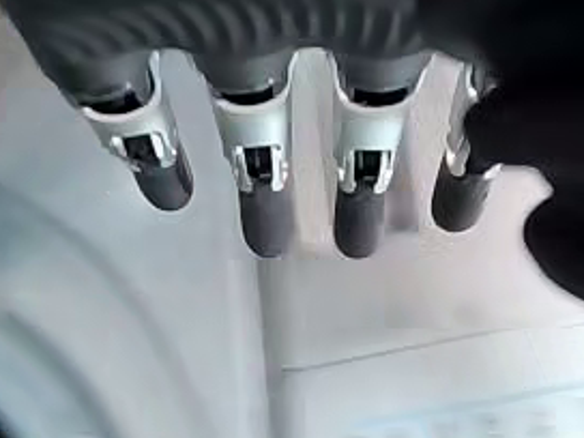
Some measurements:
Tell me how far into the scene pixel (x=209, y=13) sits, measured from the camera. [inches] 3.2 inches
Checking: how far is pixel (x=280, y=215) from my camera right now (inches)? 7.5 inches
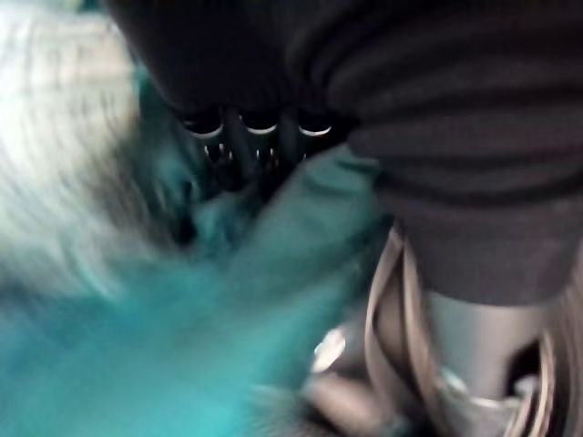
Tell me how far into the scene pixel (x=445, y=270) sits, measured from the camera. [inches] 2.5 inches
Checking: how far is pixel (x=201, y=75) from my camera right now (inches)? 2.4 inches
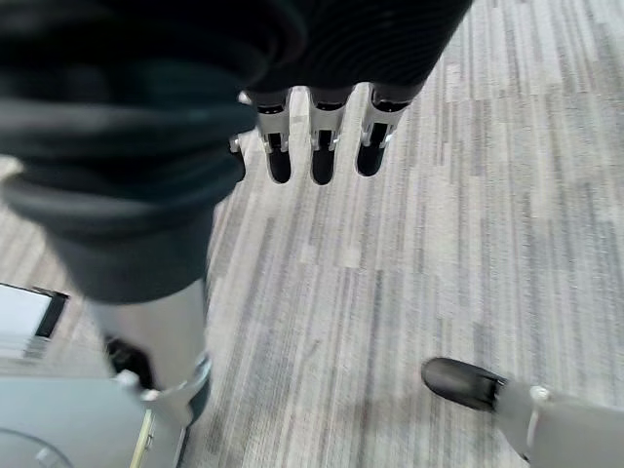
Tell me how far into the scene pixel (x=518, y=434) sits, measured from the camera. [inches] 15.2 inches
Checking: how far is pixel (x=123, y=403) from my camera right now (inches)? 18.8 inches
